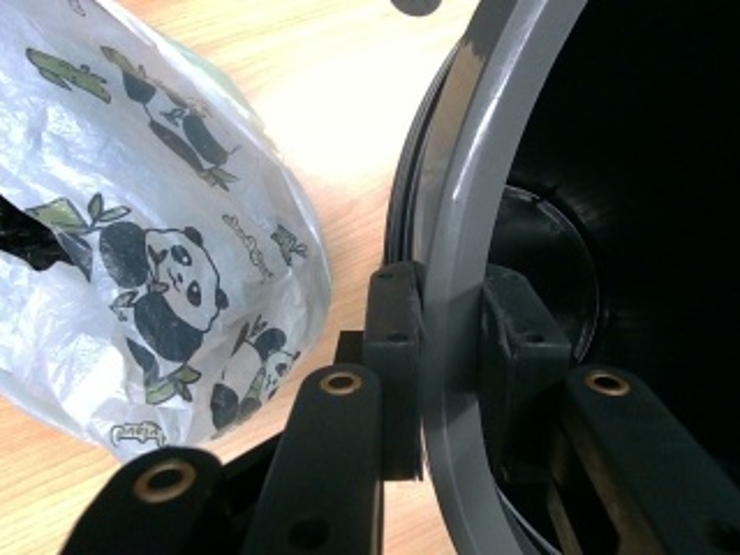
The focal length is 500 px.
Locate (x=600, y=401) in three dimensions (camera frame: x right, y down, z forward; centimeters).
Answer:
(3.1, 1.7, 6.6)

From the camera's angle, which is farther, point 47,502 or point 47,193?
point 47,502

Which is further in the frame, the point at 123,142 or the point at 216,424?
the point at 216,424

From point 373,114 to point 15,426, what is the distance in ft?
1.182

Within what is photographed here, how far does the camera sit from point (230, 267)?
0.222 metres

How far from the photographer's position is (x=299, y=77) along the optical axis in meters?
0.414

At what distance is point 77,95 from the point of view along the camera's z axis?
0.668 ft

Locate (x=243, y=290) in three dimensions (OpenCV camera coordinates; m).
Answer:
(-0.056, 0.006, 0.227)

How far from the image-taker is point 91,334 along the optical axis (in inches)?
8.41

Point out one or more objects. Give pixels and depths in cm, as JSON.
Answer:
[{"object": "crumpled white plastic bag", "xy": [121, 232], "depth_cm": 18.5}]

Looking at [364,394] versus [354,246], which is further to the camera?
[354,246]

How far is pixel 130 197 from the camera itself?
196 mm

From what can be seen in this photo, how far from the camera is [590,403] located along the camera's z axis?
66 mm

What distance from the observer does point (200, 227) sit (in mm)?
217

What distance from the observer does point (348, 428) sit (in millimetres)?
63

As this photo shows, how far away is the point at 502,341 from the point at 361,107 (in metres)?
0.372

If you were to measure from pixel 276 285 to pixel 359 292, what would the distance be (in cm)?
15.3

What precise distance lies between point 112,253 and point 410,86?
0.315 metres
